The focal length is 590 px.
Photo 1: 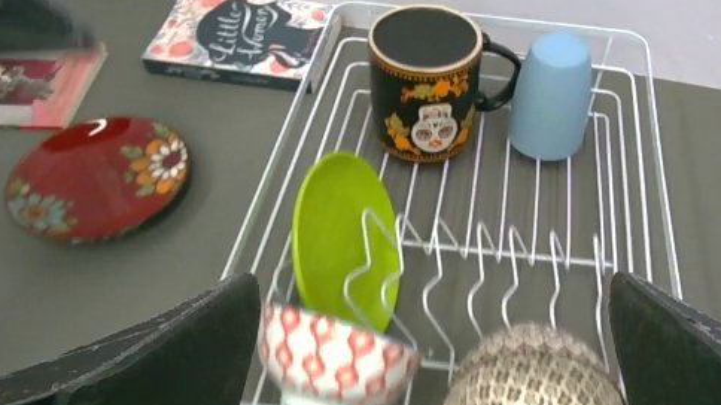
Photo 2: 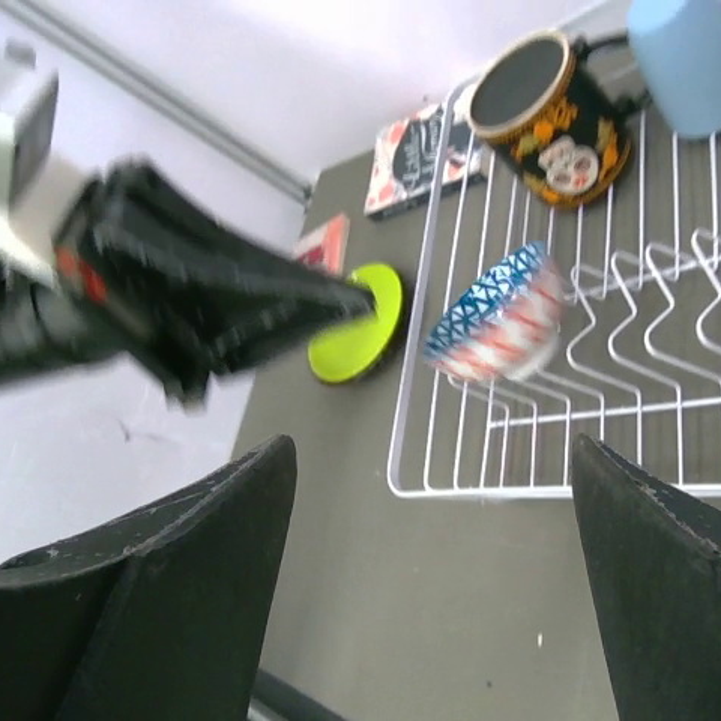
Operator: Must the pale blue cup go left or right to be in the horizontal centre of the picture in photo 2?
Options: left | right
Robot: left
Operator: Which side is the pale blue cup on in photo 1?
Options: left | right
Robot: right
